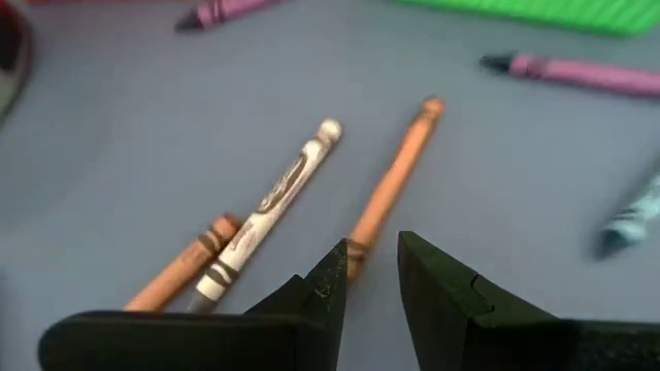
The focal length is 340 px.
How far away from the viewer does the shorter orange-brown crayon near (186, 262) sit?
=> About 4.4 in
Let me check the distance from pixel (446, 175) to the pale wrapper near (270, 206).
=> About 2.6 in
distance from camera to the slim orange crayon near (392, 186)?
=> About 4.8 in
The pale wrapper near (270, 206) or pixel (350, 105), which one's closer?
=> The pale wrapper near (270, 206)
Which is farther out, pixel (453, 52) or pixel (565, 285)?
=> Pixel (453, 52)
